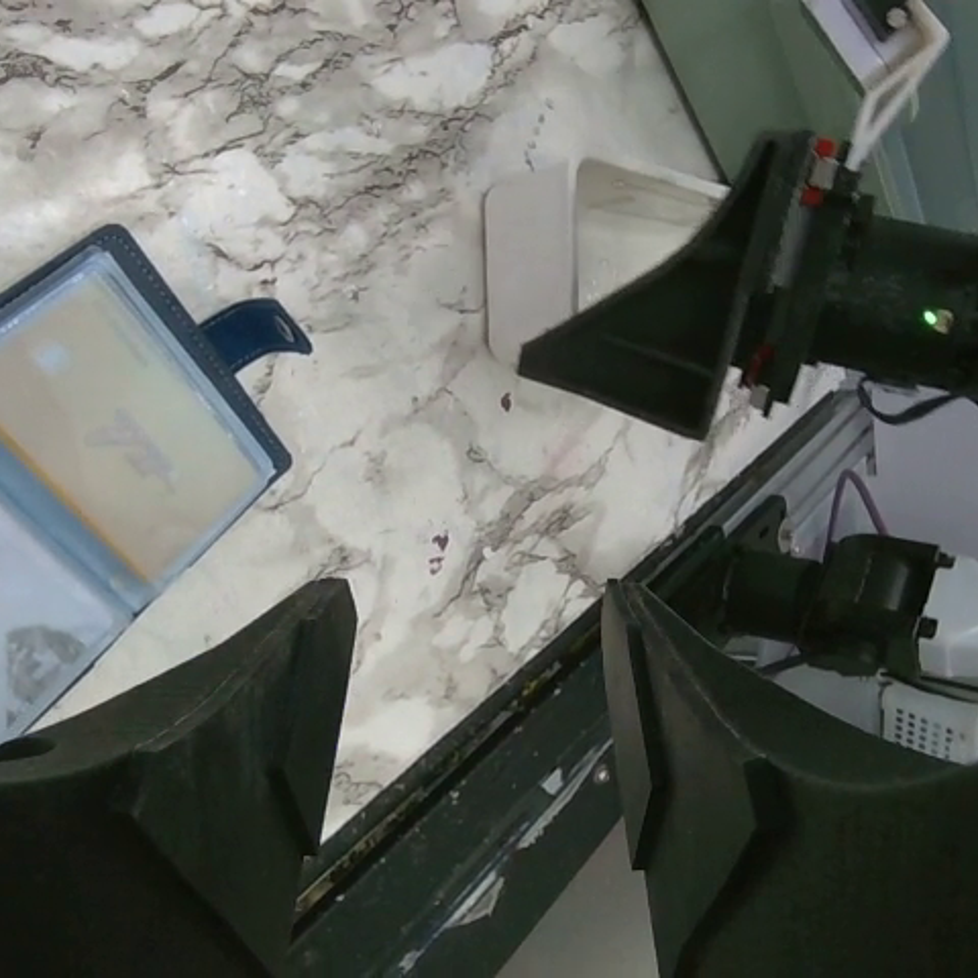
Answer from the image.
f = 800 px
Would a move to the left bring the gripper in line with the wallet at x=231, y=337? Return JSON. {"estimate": true}
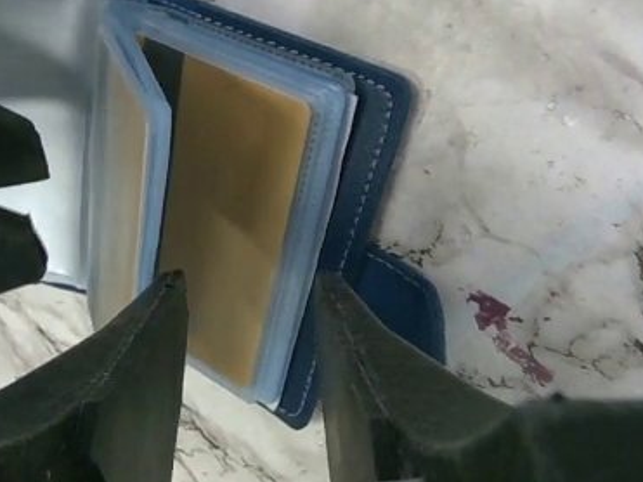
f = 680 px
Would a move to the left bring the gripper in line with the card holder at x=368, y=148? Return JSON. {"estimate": false}
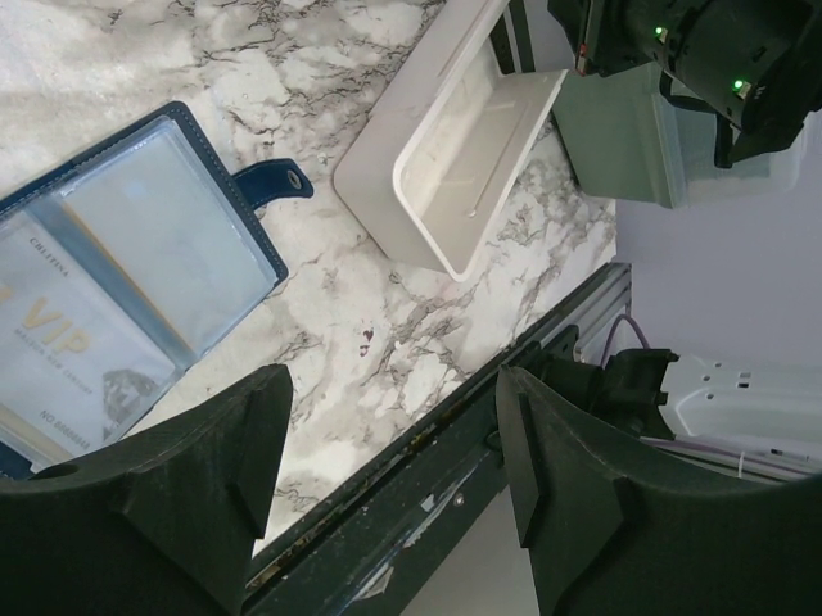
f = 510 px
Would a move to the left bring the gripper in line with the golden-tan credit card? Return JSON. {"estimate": true}
